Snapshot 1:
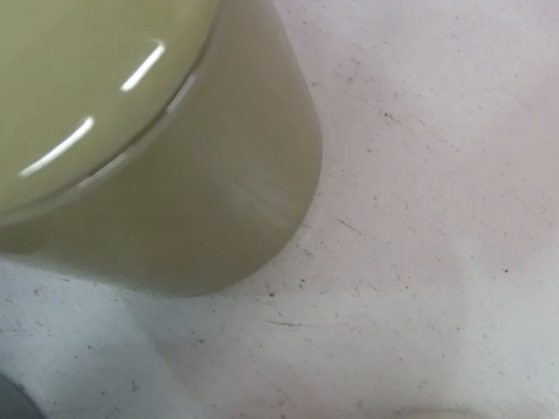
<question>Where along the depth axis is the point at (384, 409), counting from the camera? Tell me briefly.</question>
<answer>Close to 14.6 centimetres.</answer>
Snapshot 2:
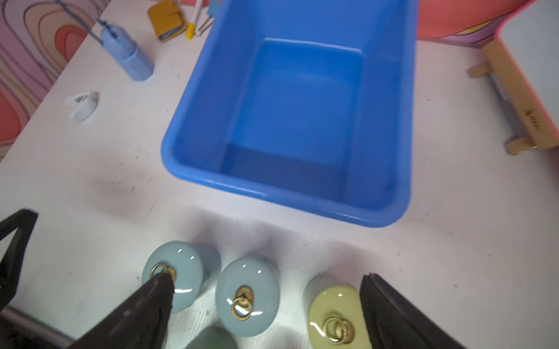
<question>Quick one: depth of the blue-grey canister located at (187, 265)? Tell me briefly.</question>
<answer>The depth is 24.7 centimetres.</answer>
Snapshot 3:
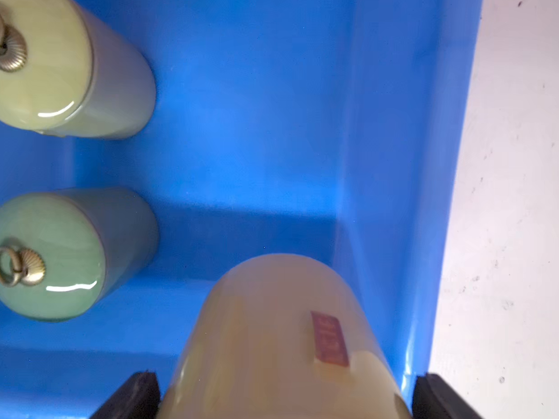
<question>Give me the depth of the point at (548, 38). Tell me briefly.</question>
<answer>About 24.1 centimetres.</answer>
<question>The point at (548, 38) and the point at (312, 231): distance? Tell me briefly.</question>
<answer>Approximately 24.2 centimetres.</answer>
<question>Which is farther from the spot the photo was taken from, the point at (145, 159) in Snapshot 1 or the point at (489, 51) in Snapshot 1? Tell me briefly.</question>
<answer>It would be the point at (489, 51) in Snapshot 1.</answer>
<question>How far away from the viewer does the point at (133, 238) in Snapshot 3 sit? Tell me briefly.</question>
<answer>Its depth is about 23.7 centimetres.</answer>
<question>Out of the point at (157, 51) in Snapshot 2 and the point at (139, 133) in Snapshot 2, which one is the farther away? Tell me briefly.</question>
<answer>I think the point at (157, 51) in Snapshot 2.</answer>
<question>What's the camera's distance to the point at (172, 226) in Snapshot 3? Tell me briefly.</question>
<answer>Its depth is about 28.1 centimetres.</answer>
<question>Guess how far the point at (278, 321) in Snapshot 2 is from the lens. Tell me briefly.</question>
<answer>Estimated at 29.9 centimetres.</answer>
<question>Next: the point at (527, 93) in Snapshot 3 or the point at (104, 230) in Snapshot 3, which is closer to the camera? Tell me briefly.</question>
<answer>Closer: the point at (104, 230) in Snapshot 3</answer>
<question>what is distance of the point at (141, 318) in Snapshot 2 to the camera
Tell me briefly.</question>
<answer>It's 8.0 centimetres away.</answer>
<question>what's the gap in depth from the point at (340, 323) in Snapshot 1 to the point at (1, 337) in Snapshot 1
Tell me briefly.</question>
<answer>That's about 2.5 centimetres.</answer>
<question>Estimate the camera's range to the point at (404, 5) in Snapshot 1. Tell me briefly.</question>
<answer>I'd say 17.4 centimetres.</answer>
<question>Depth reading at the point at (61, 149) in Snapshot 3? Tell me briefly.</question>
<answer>The depth is 27.4 centimetres.</answer>
